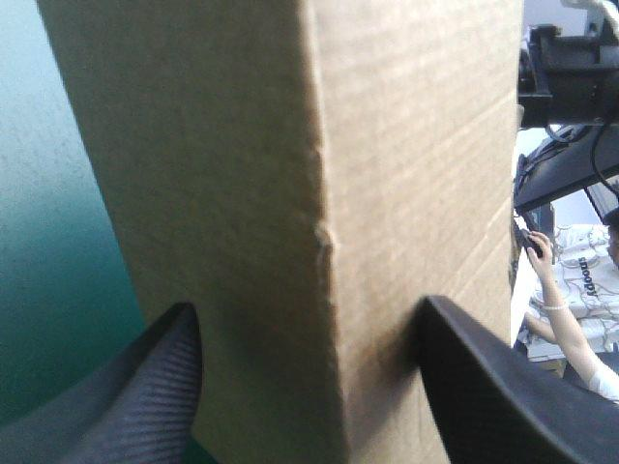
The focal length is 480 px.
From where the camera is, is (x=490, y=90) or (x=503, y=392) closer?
(x=503, y=392)

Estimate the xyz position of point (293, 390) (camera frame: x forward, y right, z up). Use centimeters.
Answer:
(10.7, -0.3, -4.1)

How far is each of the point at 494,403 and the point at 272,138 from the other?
5.7 cm

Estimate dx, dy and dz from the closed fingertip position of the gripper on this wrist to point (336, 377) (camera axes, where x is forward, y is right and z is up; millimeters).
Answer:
(-25, 4, -2)

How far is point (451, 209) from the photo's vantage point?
0.121 metres

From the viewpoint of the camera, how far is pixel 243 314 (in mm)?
112

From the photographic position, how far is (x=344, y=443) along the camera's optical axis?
4.02 inches

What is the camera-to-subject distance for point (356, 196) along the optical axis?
3.43 inches

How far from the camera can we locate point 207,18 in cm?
8.4

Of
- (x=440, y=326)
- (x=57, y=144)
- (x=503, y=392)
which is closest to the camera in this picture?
(x=503, y=392)

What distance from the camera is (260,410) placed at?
4.90 inches

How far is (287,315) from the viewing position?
0.322ft

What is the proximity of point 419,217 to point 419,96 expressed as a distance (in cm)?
2.7

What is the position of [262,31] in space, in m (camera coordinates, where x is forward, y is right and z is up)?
(0.076, -0.007, 0.028)

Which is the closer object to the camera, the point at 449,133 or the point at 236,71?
the point at 236,71

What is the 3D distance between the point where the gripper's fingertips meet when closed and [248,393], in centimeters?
2.5

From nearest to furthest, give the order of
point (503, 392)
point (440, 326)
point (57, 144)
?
point (503, 392)
point (440, 326)
point (57, 144)

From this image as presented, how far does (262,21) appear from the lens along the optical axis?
75 mm

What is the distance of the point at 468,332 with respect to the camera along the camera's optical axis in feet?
0.315

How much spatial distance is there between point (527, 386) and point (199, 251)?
0.247ft

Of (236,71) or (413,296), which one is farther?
(413,296)

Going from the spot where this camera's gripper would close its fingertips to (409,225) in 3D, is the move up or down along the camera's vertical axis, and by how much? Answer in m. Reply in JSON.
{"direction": "up", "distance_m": 0.028}

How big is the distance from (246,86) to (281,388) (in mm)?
69

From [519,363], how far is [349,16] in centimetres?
6.6

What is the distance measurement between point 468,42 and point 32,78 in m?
0.368

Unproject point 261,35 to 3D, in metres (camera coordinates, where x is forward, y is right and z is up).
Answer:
(0.076, -0.007, 0.027)

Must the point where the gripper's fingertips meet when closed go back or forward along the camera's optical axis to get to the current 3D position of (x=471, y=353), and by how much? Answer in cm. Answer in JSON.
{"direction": "back", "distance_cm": 3.1}
